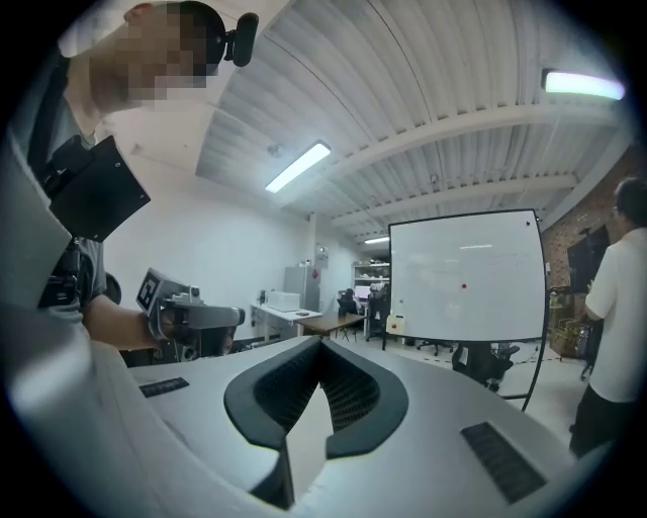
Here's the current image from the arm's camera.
How far does pixel [381, 131] sit from pixel [290, 333], in meters?

3.93 metres

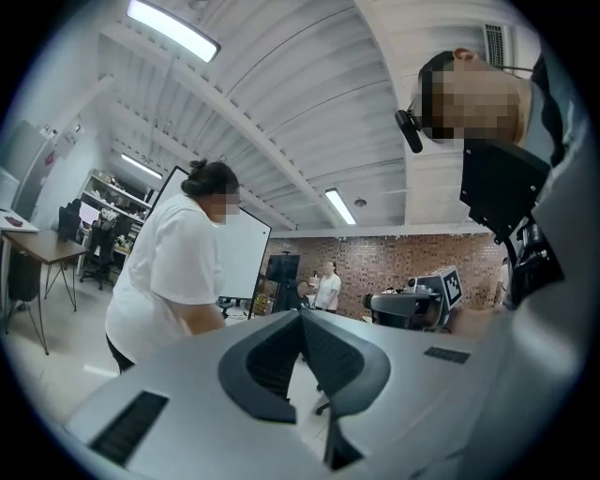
How far does pixel [366, 113] sit from pixel [318, 144], in meters?

0.88 metres

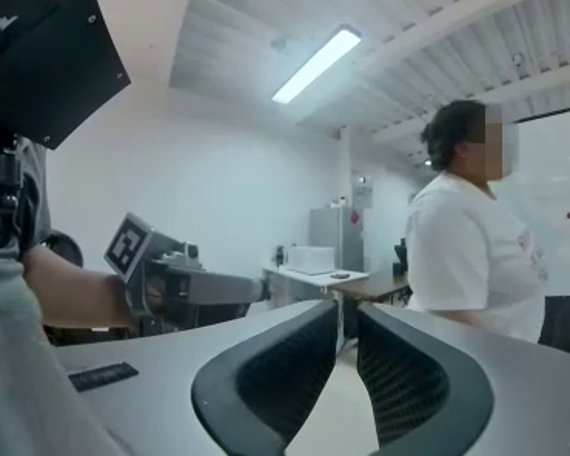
How far does pixel [347, 213] sit from pixel [162, 107], in meters?

2.90 metres

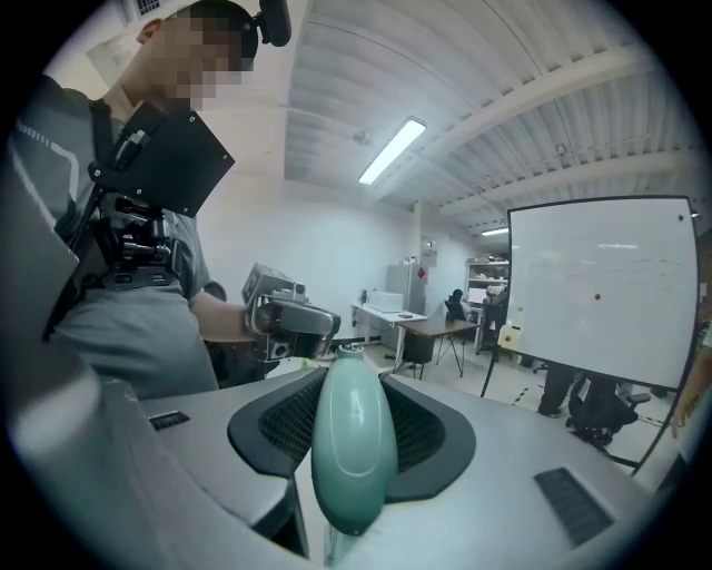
How far does pixel [365, 147] sit from pixel [396, 262], in meters?

2.38 metres

